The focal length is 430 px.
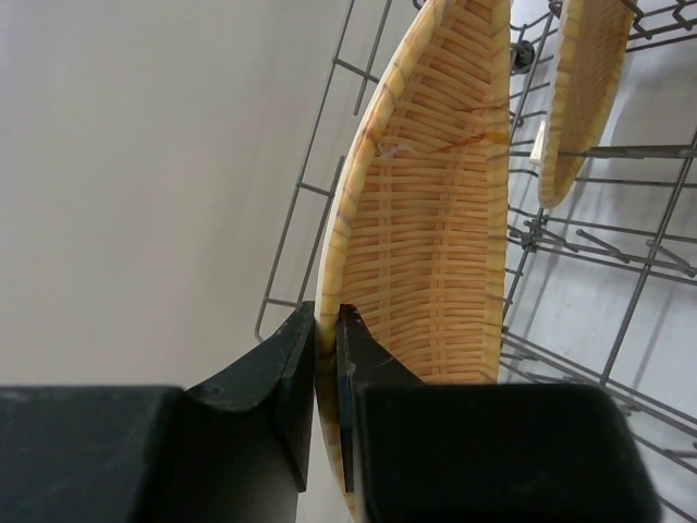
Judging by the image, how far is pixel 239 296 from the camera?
0.488 m

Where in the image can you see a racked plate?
(583, 98)

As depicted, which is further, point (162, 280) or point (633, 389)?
point (162, 280)

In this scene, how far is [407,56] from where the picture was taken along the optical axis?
12.0cm

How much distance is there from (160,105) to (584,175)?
1.372 feet

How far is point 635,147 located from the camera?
34.2 cm

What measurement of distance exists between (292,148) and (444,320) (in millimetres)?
358

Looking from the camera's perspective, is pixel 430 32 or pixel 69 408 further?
pixel 430 32

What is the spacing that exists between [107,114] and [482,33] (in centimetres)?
38.7

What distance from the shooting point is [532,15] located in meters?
0.519

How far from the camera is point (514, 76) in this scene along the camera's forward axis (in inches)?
19.55

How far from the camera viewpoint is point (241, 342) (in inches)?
19.67

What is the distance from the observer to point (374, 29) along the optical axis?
0.503 metres

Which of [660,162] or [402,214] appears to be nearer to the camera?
[402,214]

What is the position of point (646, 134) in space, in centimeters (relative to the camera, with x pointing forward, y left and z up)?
(37.0, -26.0, 11.7)

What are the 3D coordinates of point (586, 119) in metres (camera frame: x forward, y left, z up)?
(0.322, -0.180, 0.113)

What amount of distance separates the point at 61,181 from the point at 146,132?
0.295ft

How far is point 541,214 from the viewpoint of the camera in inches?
16.15
